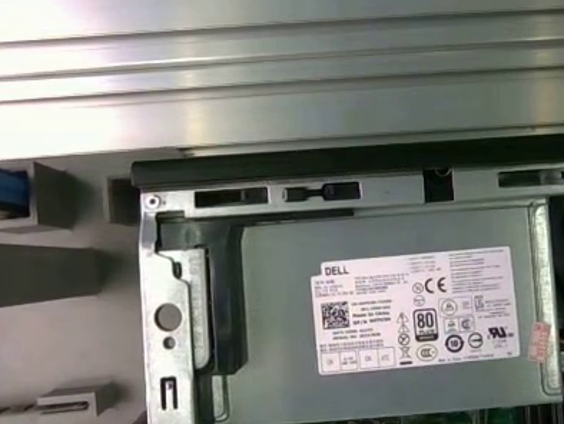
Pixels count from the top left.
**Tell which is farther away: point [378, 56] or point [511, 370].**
Point [378, 56].

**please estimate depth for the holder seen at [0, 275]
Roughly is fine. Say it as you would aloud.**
Twenty-six centimetres.

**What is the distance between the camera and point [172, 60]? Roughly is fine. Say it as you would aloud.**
Thirty-nine centimetres.

